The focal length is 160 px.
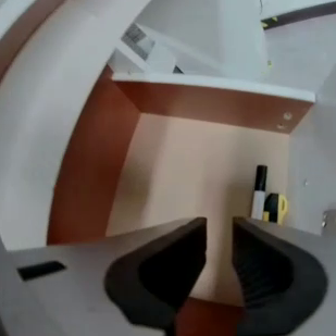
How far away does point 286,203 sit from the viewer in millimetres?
181

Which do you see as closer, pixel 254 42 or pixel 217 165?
pixel 217 165

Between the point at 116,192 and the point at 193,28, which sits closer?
the point at 116,192

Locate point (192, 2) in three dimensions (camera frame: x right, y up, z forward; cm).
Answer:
(4.3, 61.7, 43.4)

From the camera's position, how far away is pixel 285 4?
50.4 centimetres

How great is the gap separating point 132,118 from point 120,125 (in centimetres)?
2.7

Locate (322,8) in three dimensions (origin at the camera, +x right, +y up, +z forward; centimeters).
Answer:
(84.5, 93.8, 38.5)

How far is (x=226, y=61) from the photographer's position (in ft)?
2.20

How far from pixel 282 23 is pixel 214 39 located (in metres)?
0.61

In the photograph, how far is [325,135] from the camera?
98mm

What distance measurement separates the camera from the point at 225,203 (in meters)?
0.22

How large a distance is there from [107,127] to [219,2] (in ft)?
2.03

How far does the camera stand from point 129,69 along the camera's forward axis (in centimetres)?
19.7

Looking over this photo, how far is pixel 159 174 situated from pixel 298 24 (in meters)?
1.22

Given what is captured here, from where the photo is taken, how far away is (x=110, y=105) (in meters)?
0.23

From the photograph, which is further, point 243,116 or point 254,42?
point 254,42

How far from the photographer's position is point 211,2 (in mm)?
410
